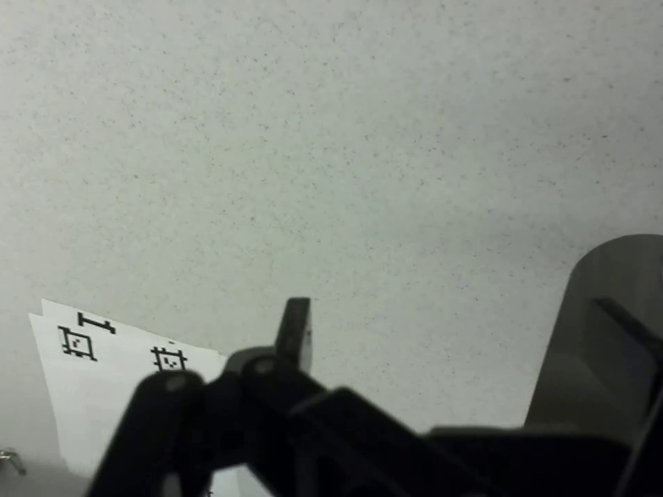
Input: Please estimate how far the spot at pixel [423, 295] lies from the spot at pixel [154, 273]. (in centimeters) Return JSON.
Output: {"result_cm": 24.7}
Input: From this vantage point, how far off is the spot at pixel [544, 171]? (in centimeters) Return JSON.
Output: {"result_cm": 34.6}
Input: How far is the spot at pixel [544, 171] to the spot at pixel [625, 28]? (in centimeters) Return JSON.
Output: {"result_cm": 9.6}
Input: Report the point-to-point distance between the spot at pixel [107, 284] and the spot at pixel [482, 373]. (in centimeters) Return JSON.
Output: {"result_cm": 36.3}
